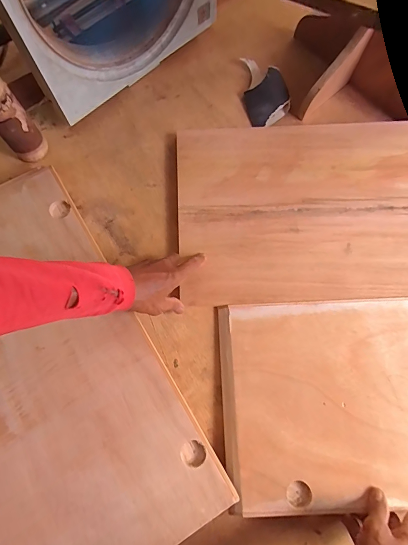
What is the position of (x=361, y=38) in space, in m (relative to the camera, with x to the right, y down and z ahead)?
(0.275, -0.407, 0.583)

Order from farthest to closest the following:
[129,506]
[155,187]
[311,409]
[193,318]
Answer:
[155,187] > [193,318] > [311,409] > [129,506]

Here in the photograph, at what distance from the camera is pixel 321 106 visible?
69.0 cm

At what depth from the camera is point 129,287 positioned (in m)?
0.444

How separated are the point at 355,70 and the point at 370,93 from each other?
6.1cm

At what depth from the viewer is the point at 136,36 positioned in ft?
2.223

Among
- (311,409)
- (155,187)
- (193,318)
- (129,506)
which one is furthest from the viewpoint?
(155,187)

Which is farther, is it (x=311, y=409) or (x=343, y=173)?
(x=343, y=173)

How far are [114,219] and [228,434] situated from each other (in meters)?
0.417

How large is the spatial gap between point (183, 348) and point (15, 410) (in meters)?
0.261

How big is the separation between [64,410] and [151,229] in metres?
0.326

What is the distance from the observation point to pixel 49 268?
0.374 m

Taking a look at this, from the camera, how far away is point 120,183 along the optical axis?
646mm

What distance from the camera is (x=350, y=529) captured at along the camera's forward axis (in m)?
0.461

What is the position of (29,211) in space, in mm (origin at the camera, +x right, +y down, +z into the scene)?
(-299, -105, 574)

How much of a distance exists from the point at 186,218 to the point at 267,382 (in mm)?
310

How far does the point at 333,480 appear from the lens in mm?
477

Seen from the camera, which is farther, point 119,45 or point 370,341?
point 119,45

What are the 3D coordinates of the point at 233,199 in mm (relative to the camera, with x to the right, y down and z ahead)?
(54, -133, 612)

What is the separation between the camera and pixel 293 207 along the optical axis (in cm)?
60.6

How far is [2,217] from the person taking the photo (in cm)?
57.1

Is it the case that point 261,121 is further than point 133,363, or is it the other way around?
point 261,121

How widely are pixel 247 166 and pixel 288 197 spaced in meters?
0.099
